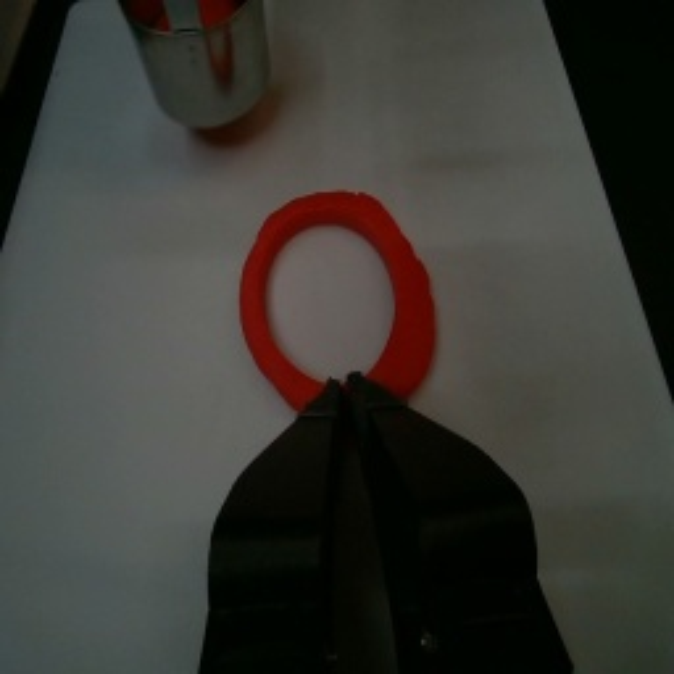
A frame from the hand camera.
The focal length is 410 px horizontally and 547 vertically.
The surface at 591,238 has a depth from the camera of 17.5 cm.
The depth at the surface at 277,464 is 9.2 cm.
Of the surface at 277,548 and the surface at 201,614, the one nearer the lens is the surface at 277,548.
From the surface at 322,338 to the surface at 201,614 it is 8.5 cm.
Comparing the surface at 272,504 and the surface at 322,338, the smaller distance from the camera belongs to the surface at 272,504.
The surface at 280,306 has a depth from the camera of 17.1 cm.
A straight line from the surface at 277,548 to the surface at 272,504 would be 0.8 cm long.
